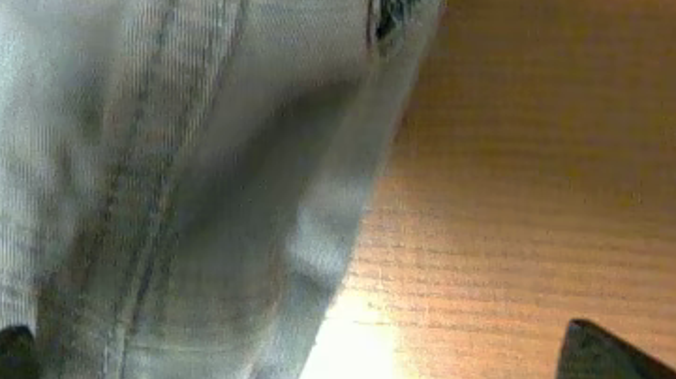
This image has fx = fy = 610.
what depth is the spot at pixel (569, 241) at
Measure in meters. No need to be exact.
0.15 m from the camera.
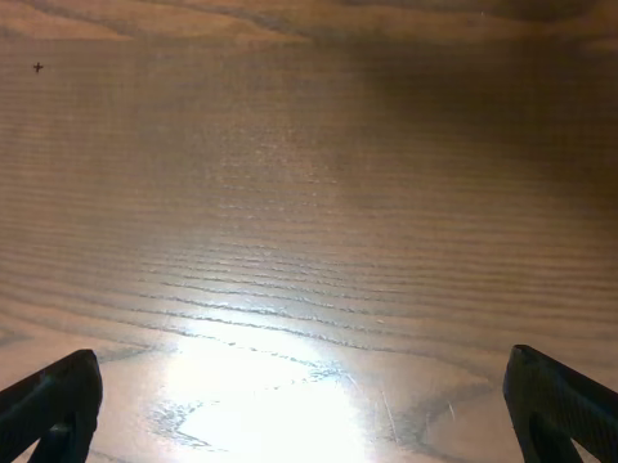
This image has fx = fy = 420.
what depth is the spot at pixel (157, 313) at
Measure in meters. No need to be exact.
0.24 m from the camera.
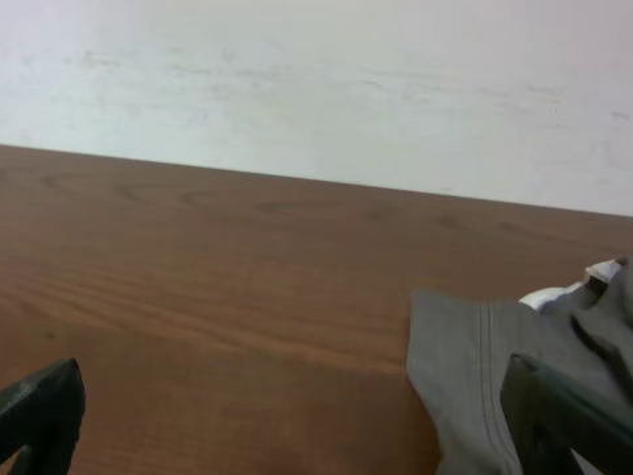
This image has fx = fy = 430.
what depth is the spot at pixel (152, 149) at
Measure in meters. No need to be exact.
0.62 m from the camera.
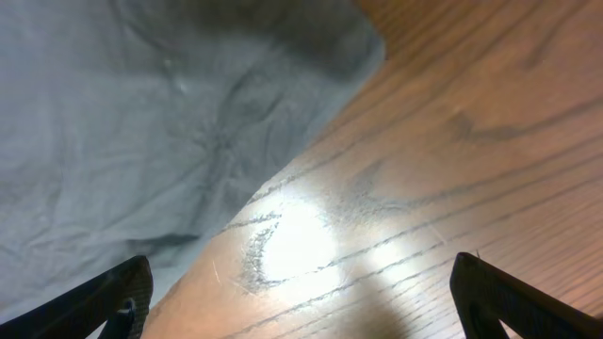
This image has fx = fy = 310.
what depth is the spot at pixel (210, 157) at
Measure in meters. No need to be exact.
0.19 m from the camera.
